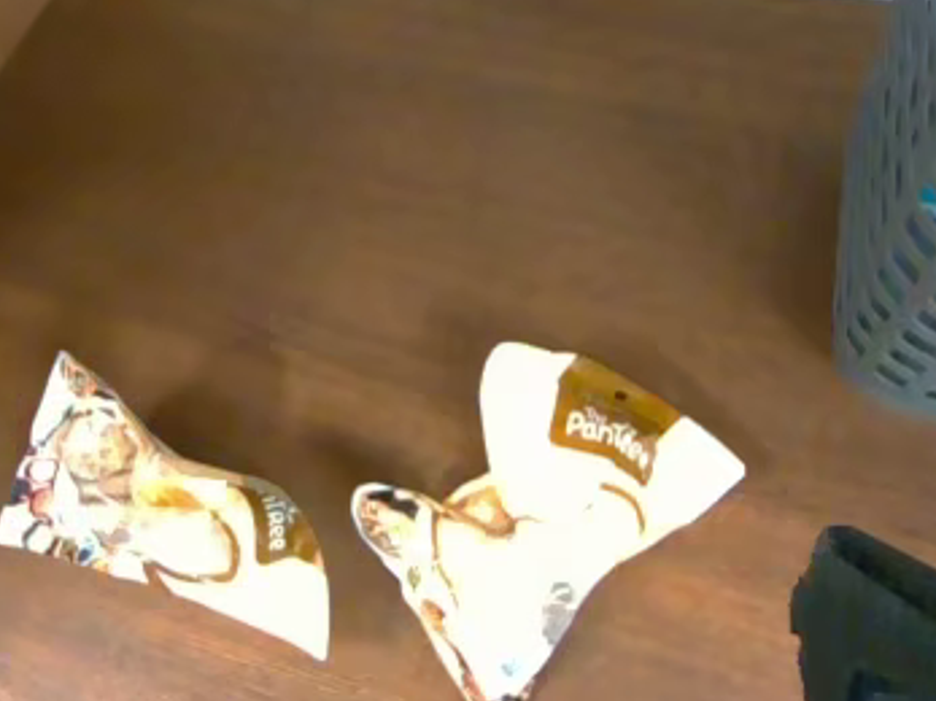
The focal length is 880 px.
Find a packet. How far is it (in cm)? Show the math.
Position in the image: (610, 473)
Edges: (424, 625), (636, 384)
Apparent size = sqrt((636 - 424)^2 + (625 - 384)^2) = 321 px
Physical size: about 17.5 cm
Distance = focal length * physical size / apparent size = 880 * 17.5 / 321 = 48.0 cm
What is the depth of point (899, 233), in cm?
39.9
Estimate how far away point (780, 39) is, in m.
0.662
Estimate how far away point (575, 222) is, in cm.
60.3
